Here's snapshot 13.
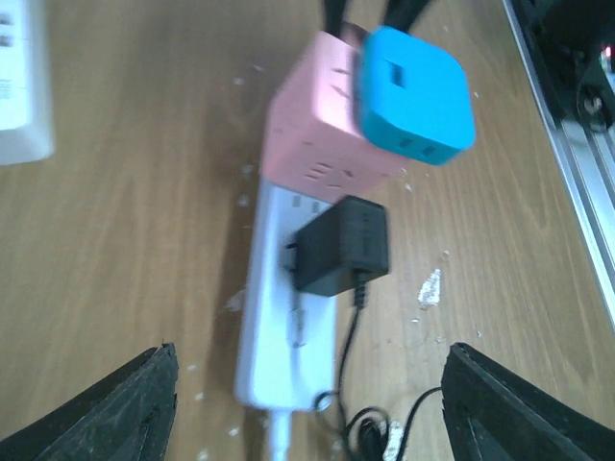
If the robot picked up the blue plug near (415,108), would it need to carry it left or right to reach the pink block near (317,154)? left
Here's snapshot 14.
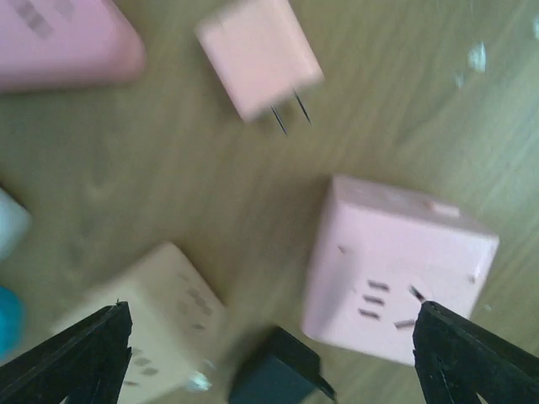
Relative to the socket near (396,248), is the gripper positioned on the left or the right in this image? left
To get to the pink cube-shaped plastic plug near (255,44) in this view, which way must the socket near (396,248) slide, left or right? left
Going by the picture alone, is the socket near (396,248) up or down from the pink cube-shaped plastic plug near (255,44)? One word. down
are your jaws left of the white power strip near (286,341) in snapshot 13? no
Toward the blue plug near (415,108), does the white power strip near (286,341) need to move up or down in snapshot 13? up
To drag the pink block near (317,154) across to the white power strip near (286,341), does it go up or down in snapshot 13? down
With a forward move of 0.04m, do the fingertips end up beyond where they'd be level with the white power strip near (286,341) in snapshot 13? no
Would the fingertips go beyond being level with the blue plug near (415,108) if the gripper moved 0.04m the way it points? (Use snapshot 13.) no
